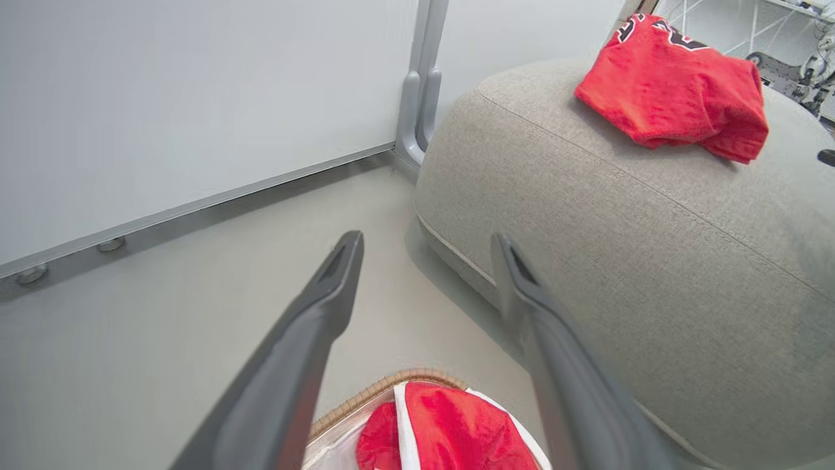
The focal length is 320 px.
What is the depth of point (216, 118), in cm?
44.1
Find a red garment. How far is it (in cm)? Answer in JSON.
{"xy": [672, 98], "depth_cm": 29.5}
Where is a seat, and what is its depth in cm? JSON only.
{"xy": [586, 215], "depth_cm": 32.6}
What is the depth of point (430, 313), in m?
0.524
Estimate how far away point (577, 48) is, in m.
1.080
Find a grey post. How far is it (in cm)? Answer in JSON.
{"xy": [420, 85], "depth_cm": 68.1}
